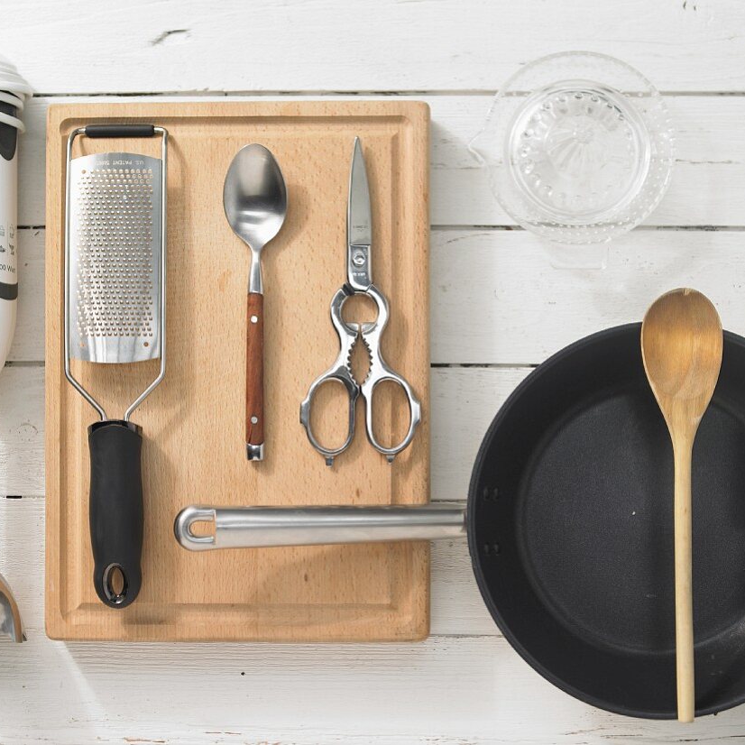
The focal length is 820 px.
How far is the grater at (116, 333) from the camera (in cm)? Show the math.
Edge pixels: (116, 126), (110, 607)
Physical size across the view ≈ 37.7 cm
Apparent size = √((116 − 110)² + (607 − 126)²) = 481 px
Depth = focal length × physical size ÷ apparent size = 820 × 37.7 ÷ 481 = 64.3 cm
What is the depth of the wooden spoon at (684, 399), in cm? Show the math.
Edge pixels: (681, 287), (681, 721)
Physical size across the view ≈ 32.4 cm
Apparent size = 721 − 287 = 434 px
Depth = focal length × physical size ÷ apparent size = 820 × 32.4 ÷ 434 = 61.2 cm
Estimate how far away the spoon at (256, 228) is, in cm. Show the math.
Edge pixels: (254, 142), (254, 461)
Physical size across the view ≈ 25.3 cm
Apparent size = 461 − 142 = 319 px
Depth = focal length × physical size ÷ apparent size = 820 × 25.3 ÷ 319 = 65.0 cm
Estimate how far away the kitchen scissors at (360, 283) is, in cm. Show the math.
Edge pixels: (354, 140), (418, 425)
Physical size across the view ≈ 23.2 cm
Apparent size = √((418 − 354)² + (425 − 140)²) = 292 px
Depth = focal length × physical size ÷ apparent size = 820 × 23.2 ÷ 292 = 65.2 cm
